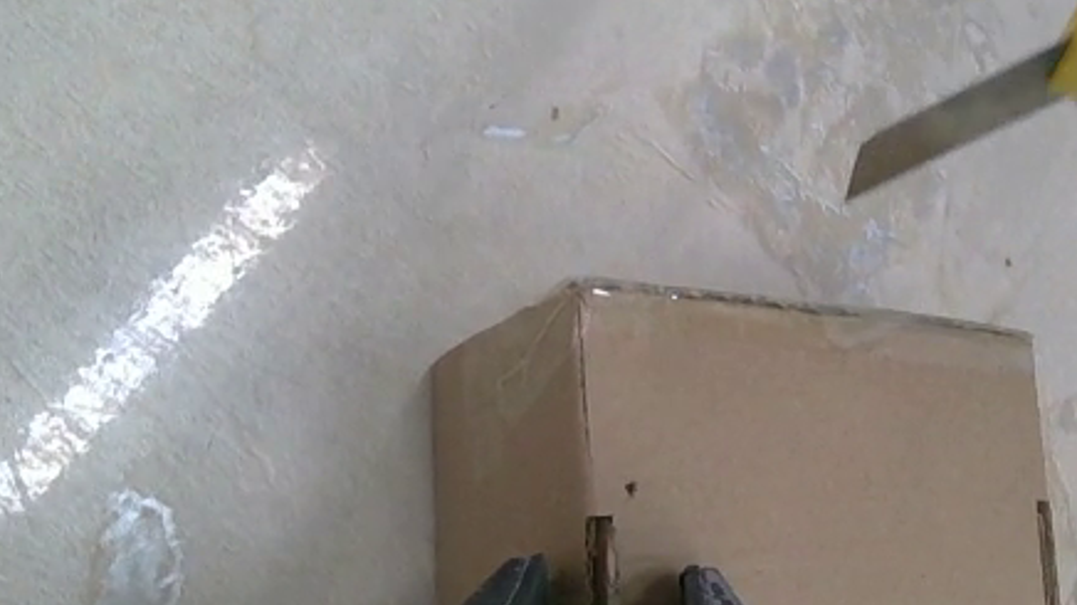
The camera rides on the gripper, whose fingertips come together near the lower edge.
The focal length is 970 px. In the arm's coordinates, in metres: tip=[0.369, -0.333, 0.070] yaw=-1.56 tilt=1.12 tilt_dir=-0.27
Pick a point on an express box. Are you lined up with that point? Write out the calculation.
Express box: pixel (799, 517)
Where the gripper would land, going straight down: (612, 584)
Gap right in the image ~ 0.033 m
Gap up in the image ~ 0.012 m
Image right, in the arm's axes = (cos(yaw), sin(yaw)) = (cos(-1.56), sin(-1.56)) = (0.011, -1.000)
Image up, in the arm's axes = (-sin(yaw), cos(yaw)) = (1.000, 0.011)
Move = gap right * image right + gap up * image up = 0.033 * (0.011, -1.000) + 0.012 * (1.000, 0.011) = (0.012, -0.033) m
New position = tip + move = (0.369, -0.333) + (0.012, -0.033) = (0.381, -0.366) m
Length of the move = sqrt(0.012**2 + (-0.033)**2) = 0.035 m
Lined up (within 0.02 m)? 0.035 >= 0.02, so no
